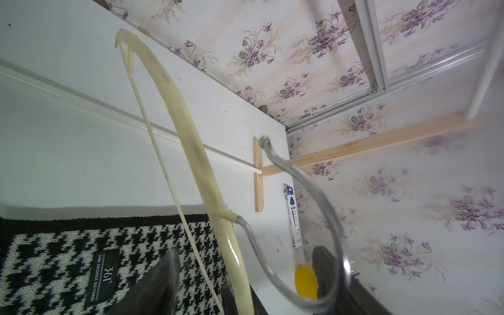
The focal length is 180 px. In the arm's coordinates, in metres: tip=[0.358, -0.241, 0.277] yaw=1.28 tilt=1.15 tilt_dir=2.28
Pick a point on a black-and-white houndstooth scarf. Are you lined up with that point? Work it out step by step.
Black-and-white houndstooth scarf: pixel (48, 251)
Spot straight below the gripper: (221, 253)
Gap right in the picture ≈ -0.057 m
Gap up in the picture ≈ -0.006 m
Picture right, in the arm's axes = (cos(yaw), sin(yaw)) = (cos(1.28), sin(1.28)) = (0.287, 0.958)
Picture up, in the arm's axes = (-sin(yaw), cos(yaw)) = (-0.958, 0.287)
Move = gap right · picture right + gap up · picture up = -0.057 · (0.287, 0.958) + (-0.006) · (-0.958, 0.287) = (-0.011, -0.056) m
Goal = tip + move = (0.358, -0.241) + (-0.011, -0.056) = (0.347, -0.297) m
Distance to move = √((-0.011)² + (-0.056)²) = 0.057 m
Lined up (within 0.02 m)? 0.057 ≥ 0.02, so no
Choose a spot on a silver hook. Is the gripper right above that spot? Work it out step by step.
Silver hook: pixel (326, 303)
Spot straight below the gripper: (221, 253)
Gap right in the picture ≈ 0.013 m
Gap up in the picture ≈ -0.017 m
Picture right, in the arm's axes = (cos(yaw), sin(yaw)) = (cos(1.28), sin(1.28)) = (0.287, 0.958)
Picture up, in the arm's axes = (-sin(yaw), cos(yaw)) = (-0.958, 0.287)
Move = gap right · picture right + gap up · picture up = 0.013 · (0.287, 0.958) + (-0.017) · (-0.958, 0.287) = (0.020, 0.008) m
Goal = tip + move = (0.358, -0.241) + (0.020, 0.008) = (0.378, -0.233) m
Distance to move = √(0.020² + 0.008²) = 0.022 m
Lined up (within 0.02 m)? 0.022 ≥ 0.02, so no
